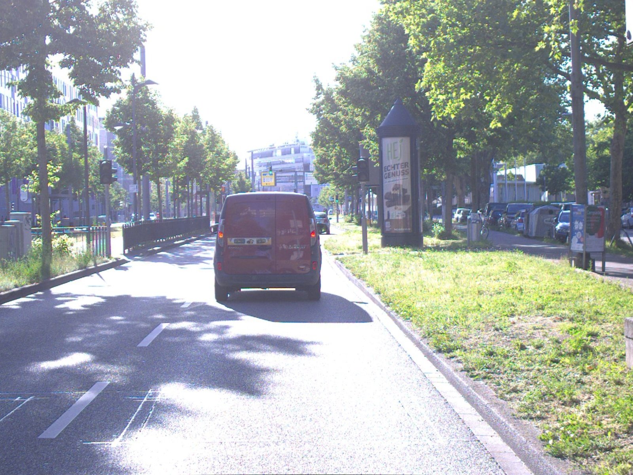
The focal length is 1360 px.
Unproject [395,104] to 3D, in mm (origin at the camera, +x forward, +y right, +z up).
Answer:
(52067, 3035, 5074)

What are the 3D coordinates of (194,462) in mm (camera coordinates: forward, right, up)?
(8188, -737, -1351)

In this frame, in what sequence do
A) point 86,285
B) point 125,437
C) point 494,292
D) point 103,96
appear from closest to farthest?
1. point 125,437
2. point 494,292
3. point 86,285
4. point 103,96

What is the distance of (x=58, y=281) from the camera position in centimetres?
2622

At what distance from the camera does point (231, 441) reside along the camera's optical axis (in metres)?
8.86

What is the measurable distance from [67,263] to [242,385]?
17323 mm

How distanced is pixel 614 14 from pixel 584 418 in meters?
27.4

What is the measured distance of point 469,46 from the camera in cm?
3251

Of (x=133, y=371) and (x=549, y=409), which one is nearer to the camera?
(x=549, y=409)

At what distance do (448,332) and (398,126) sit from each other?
3414cm

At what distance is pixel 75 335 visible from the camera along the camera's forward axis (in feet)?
53.3

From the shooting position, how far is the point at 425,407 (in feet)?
34.1

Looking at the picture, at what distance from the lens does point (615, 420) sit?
28.7ft

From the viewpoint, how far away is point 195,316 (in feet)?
62.2

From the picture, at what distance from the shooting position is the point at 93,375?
12.4m

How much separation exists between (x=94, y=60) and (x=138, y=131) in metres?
20.1

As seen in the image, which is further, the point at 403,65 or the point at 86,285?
the point at 403,65

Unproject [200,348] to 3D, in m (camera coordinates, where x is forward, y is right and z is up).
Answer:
(14.70, -1.26, -1.19)

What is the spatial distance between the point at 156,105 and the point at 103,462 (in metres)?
46.8

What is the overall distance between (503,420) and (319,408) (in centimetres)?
150

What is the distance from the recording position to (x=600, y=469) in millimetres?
7276

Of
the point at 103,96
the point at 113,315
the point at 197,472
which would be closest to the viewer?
the point at 197,472

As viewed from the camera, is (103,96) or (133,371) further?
(103,96)
